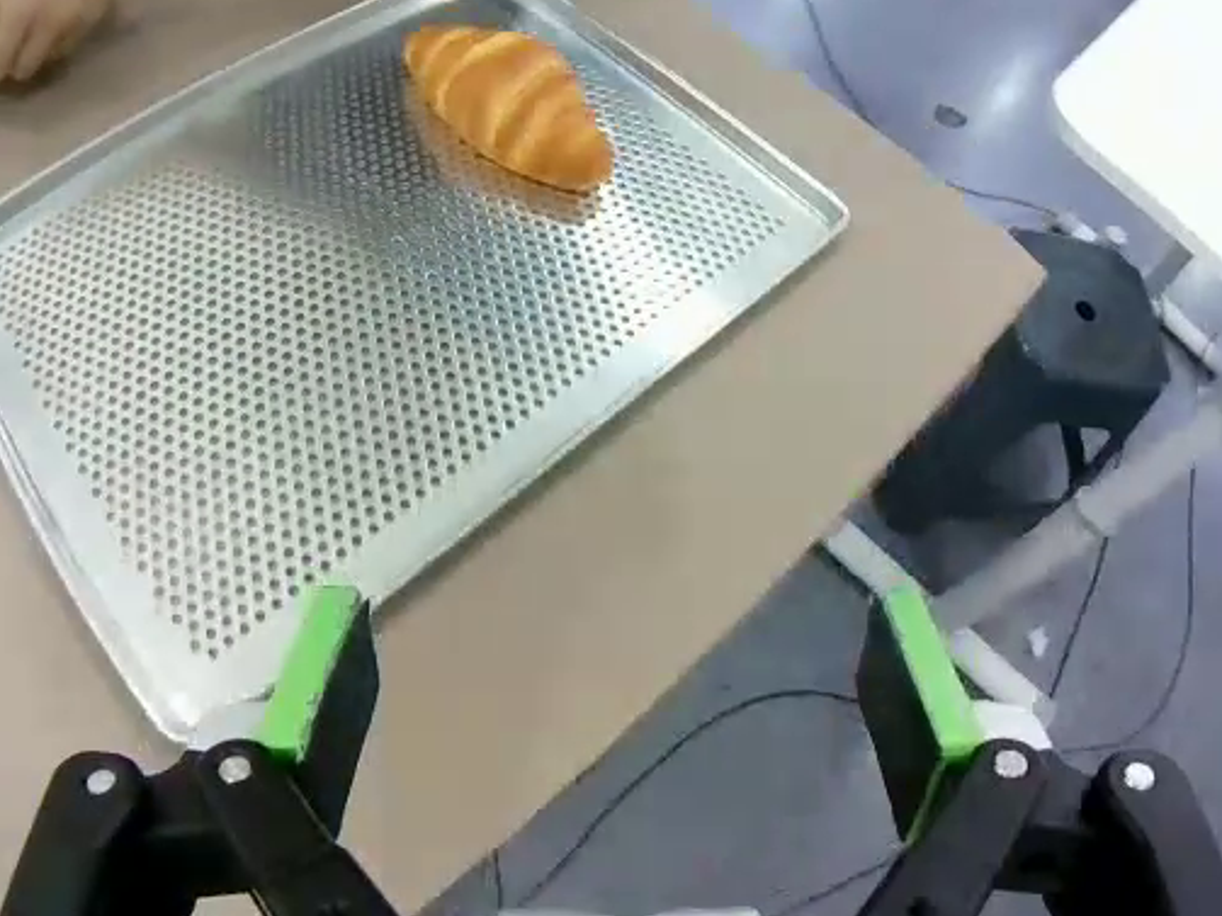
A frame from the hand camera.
### Would the golden croissant-shaped bread at column 504, row 88 overhang the gripper less than the perforated metal tray at column 270, row 341 does?
yes

### To describe the golden croissant-shaped bread at column 504, row 88 compared to the perforated metal tray at column 270, row 341 in real life, which word is inaccurate, smaller or bigger?
bigger

